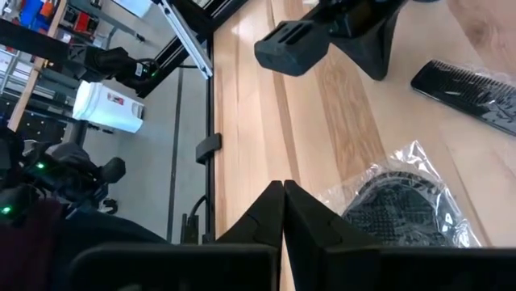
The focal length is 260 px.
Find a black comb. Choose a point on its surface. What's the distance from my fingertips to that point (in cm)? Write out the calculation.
Where the fingertips would meet: at (283, 190), depth ≈ 10.9 cm
Black comb: at (482, 97), depth ≈ 19.2 cm
Ahead = object depth - fingertip depth = 19.2 - 10.9 = 8.3 cm
Right of the fingertips ≈ 15.6 cm
Down from the fingertips ≈ -5.5 cm
Straight-line distance = √(ahead² + right² + down²) = √(8.3² + 15.6² + (-5.5)²) = 18.5 cm
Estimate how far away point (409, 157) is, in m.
0.21
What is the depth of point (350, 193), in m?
0.24
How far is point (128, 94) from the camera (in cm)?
292.3
